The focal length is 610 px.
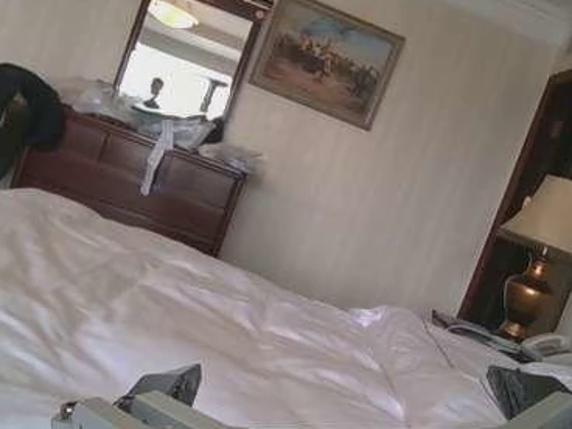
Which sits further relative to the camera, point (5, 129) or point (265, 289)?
point (5, 129)

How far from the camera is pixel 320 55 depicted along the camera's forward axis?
3816 mm

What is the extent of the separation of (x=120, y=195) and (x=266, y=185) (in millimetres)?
936

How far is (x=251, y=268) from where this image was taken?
3904mm

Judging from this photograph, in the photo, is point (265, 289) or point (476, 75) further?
point (476, 75)

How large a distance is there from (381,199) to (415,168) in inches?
11.70

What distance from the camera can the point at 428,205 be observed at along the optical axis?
3.908 metres

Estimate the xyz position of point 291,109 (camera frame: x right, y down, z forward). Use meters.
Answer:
(0.037, -0.656, 3.844)

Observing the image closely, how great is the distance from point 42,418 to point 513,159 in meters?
3.754

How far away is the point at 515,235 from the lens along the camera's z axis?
8.460ft

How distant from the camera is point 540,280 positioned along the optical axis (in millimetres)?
2569

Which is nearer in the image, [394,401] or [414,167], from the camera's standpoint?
[394,401]

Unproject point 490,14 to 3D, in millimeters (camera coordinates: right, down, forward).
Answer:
(1299, -1270, 3837)

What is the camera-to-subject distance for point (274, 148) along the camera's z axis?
12.660 feet

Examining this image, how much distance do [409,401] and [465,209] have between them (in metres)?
3.045

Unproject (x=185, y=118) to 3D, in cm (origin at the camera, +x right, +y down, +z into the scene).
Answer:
(-55.5, -53.1, 344.0)

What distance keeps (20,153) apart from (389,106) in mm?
2169

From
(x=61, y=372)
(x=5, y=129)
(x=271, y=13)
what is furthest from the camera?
(x=271, y=13)

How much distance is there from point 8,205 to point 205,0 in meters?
2.537

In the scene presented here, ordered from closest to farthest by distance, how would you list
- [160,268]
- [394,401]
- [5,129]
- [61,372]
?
1. [61,372]
2. [394,401]
3. [160,268]
4. [5,129]

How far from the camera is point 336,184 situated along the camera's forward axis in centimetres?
388.4

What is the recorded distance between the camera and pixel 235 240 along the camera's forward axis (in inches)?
153.14

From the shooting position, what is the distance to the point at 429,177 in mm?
3896
